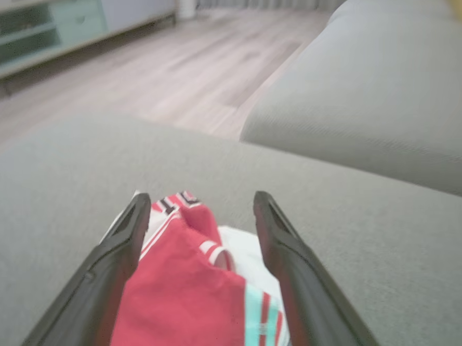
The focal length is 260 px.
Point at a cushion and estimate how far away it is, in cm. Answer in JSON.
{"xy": [387, 3], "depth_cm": 128.4}
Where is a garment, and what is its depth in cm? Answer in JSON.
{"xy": [190, 303], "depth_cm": 13.3}
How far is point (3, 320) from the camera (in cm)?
24.4
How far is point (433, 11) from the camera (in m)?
1.133
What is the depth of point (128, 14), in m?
2.267
